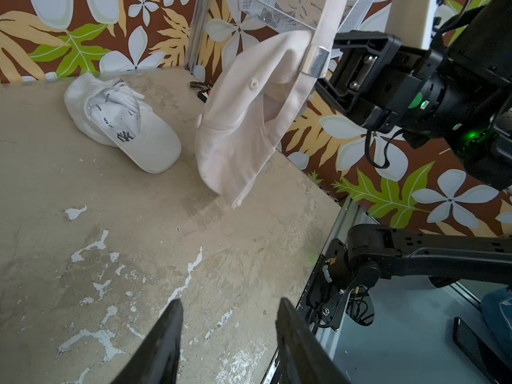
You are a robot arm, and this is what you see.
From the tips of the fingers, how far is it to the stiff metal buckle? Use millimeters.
191
